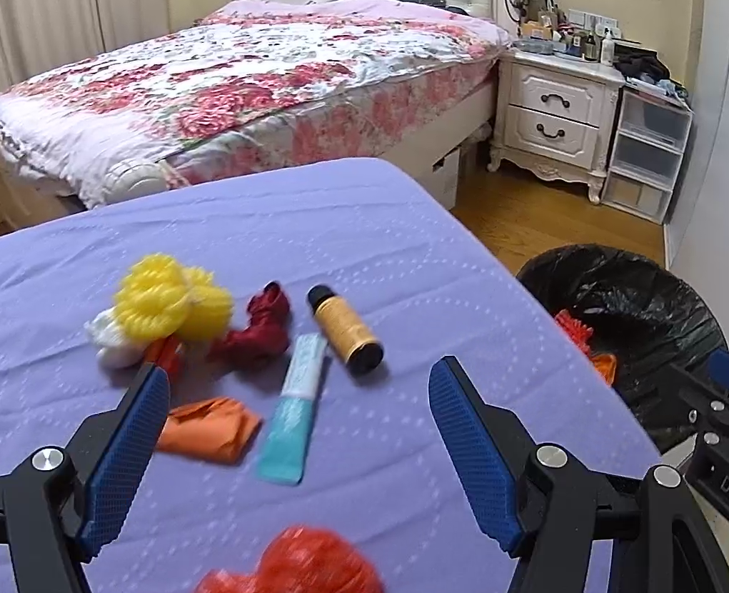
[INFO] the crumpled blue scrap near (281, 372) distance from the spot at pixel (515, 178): not in frame
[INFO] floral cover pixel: (250, 93)
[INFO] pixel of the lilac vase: no lilac vase visible
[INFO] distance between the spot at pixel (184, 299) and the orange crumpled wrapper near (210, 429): 2.9 inches
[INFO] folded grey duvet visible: no
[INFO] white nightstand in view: yes
